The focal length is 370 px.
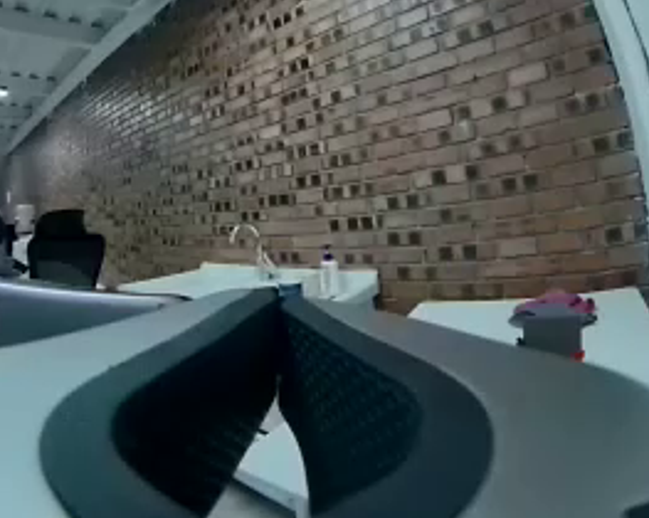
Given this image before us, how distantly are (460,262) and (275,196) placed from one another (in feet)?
2.62

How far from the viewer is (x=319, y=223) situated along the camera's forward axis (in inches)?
58.12

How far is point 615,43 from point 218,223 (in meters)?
1.74

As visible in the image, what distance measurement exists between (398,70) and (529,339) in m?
0.96

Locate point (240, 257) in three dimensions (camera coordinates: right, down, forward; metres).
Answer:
(-0.395, 0.004, 1.797)

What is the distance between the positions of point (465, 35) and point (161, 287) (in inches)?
60.07

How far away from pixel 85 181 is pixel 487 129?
10.693 ft

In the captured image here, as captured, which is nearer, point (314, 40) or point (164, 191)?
point (314, 40)

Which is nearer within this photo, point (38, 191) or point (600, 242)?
point (600, 242)

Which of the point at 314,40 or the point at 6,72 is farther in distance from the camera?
the point at 6,72

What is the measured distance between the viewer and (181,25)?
1766mm

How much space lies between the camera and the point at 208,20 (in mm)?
1623

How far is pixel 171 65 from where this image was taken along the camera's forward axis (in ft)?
6.16

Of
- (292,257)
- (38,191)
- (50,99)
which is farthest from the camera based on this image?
(38,191)

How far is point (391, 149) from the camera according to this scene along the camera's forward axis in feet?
4.03

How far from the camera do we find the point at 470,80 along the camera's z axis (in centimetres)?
101.4

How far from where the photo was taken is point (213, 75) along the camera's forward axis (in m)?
1.68

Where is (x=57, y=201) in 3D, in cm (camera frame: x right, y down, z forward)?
(-290.6, -43.3, 354.1)

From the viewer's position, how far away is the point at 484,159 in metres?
1.06

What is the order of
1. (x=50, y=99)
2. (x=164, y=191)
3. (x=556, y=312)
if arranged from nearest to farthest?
(x=556, y=312) → (x=164, y=191) → (x=50, y=99)

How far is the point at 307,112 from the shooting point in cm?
139.4

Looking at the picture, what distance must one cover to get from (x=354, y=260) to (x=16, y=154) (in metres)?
5.49

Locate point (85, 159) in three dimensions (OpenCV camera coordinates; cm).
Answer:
(-214.7, -75.6, 288.4)
